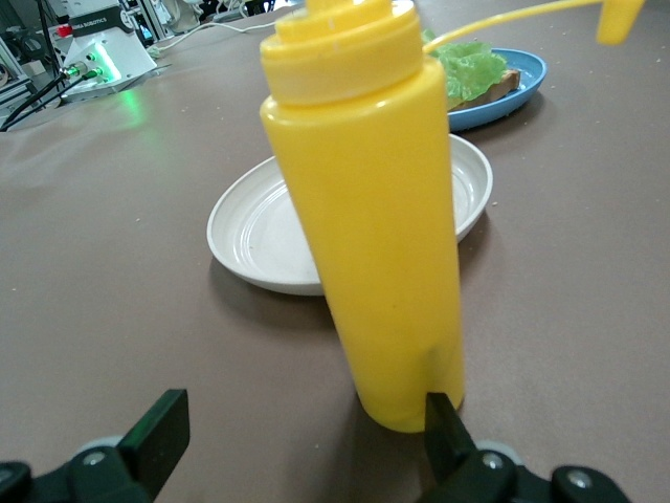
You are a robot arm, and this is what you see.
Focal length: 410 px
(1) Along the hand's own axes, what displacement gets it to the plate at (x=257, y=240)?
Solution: left 46 millimetres, then up 54 millimetres, then forward 134 millimetres
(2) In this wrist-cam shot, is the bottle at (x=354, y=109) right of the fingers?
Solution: yes
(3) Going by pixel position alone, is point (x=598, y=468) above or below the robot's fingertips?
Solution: below
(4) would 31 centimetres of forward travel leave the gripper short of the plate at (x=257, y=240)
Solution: no
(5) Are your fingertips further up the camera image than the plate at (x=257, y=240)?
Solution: no
